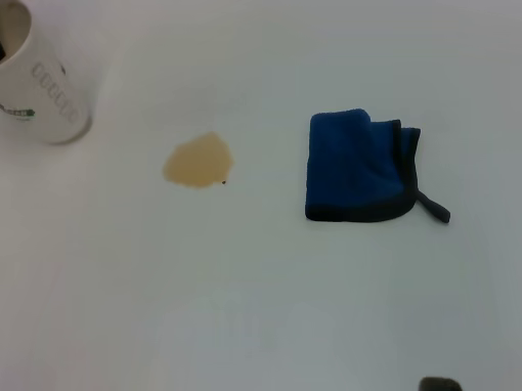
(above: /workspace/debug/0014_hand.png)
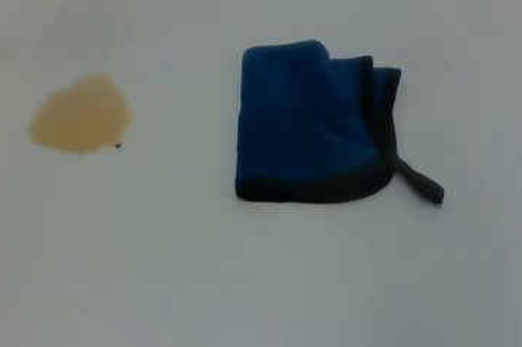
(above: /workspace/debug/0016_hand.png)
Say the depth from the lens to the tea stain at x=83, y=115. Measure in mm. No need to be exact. 614
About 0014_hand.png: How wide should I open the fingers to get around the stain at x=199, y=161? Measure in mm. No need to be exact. 67
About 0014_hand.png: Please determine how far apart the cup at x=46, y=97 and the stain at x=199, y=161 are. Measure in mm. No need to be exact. 146
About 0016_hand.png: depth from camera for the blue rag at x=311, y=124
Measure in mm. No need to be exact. 590
